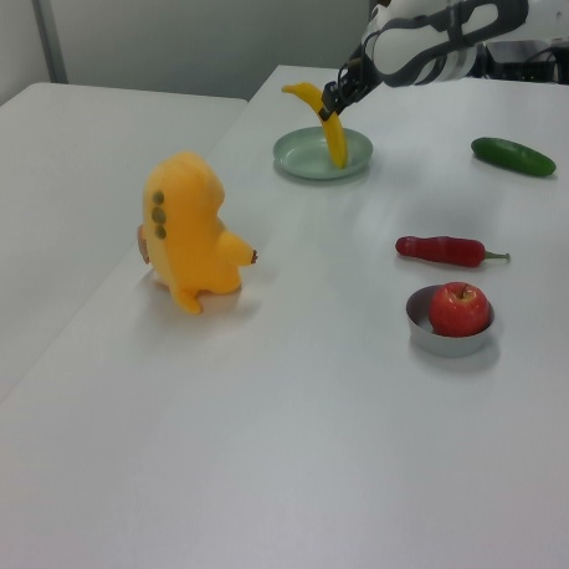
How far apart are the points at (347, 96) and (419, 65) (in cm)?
27.2
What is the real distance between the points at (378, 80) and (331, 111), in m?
0.125
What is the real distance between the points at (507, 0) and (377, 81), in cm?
35.1
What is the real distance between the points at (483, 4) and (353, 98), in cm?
41.7
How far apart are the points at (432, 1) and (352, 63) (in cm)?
19.6
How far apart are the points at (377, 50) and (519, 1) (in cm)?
22.8
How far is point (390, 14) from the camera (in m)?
1.252
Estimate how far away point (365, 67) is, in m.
1.330
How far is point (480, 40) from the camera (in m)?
1.068
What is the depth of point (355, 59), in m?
1.341
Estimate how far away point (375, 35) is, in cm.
128.3
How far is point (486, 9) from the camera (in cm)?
104.1
